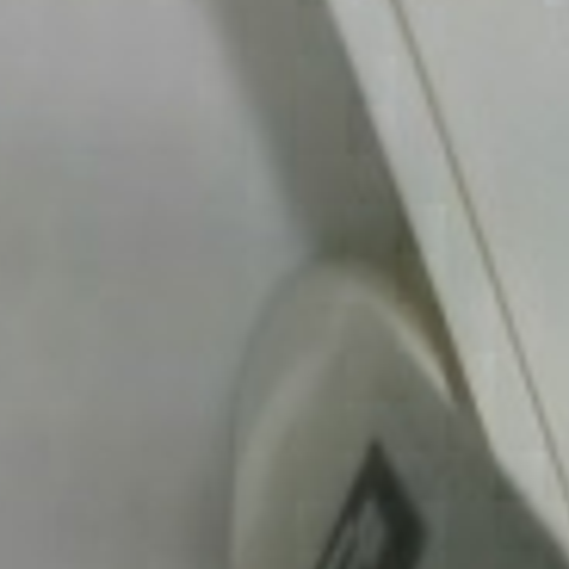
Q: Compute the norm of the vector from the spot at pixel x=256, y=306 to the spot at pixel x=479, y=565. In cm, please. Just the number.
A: 7.8
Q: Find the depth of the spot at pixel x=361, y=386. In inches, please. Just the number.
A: 4.2
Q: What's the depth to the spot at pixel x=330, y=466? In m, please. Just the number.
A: 0.103
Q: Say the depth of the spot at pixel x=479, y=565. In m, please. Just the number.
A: 0.071
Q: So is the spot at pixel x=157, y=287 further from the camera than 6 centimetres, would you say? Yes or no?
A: Yes
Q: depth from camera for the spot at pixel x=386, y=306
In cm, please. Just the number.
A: 13.3
